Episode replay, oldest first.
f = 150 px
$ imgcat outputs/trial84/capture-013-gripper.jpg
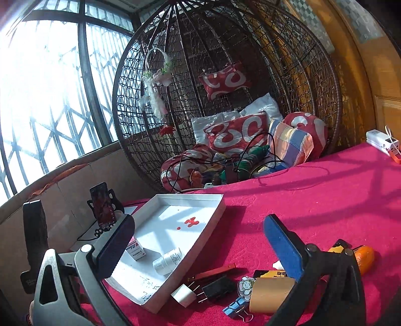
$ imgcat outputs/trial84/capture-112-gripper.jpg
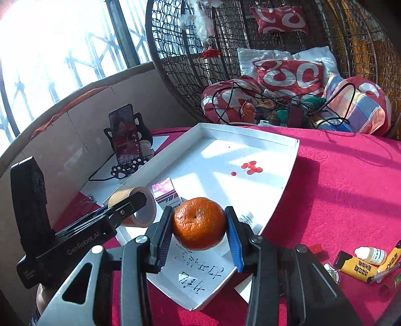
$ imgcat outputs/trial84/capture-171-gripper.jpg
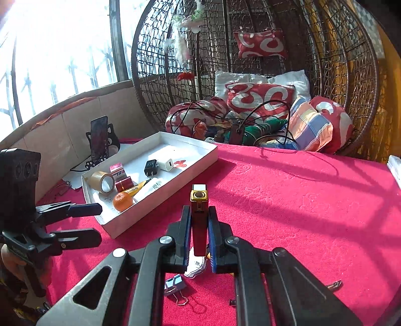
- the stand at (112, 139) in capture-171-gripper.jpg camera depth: 18.2 inches.
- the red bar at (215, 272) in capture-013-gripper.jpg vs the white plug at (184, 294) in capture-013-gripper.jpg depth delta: 1.3 inches.
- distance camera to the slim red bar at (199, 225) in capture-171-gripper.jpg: 4.4 inches.
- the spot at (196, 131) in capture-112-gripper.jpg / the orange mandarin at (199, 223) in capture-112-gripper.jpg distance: 12.4 inches.
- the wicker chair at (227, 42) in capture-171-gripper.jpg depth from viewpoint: 28.1 inches.
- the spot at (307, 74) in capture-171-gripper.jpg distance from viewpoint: 22.5 inches.
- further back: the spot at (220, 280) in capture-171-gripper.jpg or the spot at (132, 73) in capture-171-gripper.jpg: The spot at (132, 73) in capture-171-gripper.jpg.
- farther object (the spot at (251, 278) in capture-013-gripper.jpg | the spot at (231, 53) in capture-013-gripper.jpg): The spot at (231, 53) in capture-013-gripper.jpg.
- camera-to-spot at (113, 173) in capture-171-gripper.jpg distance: 12.5 inches.
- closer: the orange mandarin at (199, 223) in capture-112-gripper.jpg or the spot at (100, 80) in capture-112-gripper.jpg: The orange mandarin at (199, 223) in capture-112-gripper.jpg.
